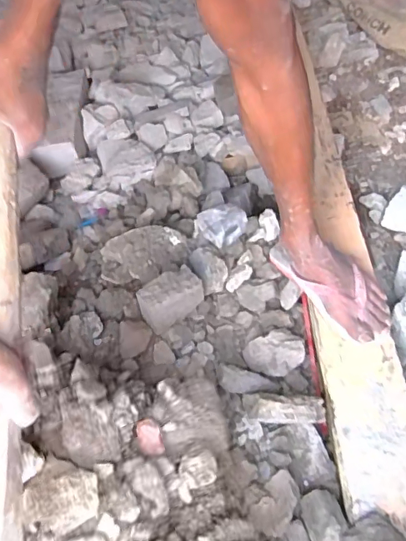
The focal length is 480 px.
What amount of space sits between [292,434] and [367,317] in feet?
0.689

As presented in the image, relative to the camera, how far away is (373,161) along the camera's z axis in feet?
3.654

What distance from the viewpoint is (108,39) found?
137.3 centimetres

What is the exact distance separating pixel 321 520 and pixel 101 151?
0.895 meters

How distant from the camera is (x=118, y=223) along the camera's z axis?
965mm

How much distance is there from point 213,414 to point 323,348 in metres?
0.231

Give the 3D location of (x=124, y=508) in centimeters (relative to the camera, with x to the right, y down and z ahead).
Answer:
(-8.2, 24.6, 53.2)

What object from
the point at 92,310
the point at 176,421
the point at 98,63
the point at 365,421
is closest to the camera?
the point at 176,421

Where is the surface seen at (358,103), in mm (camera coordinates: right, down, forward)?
(399, -427, 1204)

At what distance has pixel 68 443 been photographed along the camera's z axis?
55.5cm

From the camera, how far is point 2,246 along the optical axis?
43.1 centimetres

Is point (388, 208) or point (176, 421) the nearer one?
point (176, 421)

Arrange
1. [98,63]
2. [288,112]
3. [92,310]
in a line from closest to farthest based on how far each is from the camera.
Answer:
1. [288,112]
2. [92,310]
3. [98,63]

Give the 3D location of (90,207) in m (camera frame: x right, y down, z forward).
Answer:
(-0.245, -0.140, 1.048)

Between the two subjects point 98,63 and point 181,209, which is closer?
point 181,209

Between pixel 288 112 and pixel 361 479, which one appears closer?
pixel 288 112

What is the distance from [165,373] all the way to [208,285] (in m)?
0.158

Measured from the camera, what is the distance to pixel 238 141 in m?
1.107

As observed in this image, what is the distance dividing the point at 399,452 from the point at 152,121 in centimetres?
86.3

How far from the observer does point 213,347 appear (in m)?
0.814

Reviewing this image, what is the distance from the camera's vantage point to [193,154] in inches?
43.93

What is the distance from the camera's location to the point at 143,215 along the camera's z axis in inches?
38.34

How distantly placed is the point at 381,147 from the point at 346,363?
0.614 metres
